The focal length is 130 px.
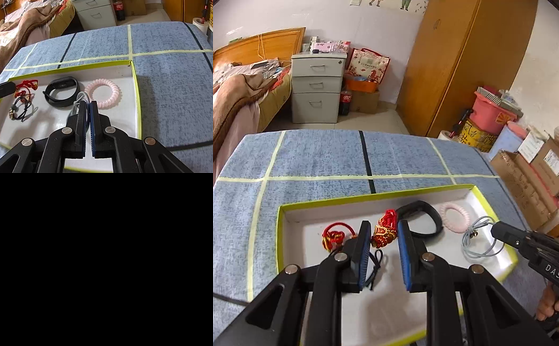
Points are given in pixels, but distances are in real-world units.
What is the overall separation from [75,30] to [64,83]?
4.516ft

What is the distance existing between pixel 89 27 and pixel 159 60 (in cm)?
128.4

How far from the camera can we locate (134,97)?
0.18 m

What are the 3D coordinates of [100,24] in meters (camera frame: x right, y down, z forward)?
(-0.048, -0.664, 1.269)

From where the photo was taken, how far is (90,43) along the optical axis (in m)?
0.29

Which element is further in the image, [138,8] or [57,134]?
[138,8]

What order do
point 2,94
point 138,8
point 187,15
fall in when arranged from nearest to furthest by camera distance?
point 2,94 → point 187,15 → point 138,8

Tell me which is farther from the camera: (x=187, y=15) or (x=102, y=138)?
(x=187, y=15)

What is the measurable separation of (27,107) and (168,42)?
29.8cm

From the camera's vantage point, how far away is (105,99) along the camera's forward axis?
7.43 inches

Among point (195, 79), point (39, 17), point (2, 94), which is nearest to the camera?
point (2, 94)

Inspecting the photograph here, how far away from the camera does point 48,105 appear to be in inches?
8.07

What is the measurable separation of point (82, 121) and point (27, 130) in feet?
0.50

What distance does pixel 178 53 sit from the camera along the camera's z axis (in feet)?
0.68

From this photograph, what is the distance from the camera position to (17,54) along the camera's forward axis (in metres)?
0.38

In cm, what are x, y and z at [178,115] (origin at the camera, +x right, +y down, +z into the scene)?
(9.7, 4.0, 14.9)

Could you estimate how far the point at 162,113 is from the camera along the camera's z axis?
157 mm

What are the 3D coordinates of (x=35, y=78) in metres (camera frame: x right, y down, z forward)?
(-0.143, -0.014, 0.231)

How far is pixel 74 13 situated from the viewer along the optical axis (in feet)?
3.72

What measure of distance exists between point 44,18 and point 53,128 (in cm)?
107.3

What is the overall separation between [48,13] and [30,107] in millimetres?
1142

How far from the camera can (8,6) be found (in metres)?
1.40

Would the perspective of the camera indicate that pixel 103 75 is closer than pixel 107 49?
Yes
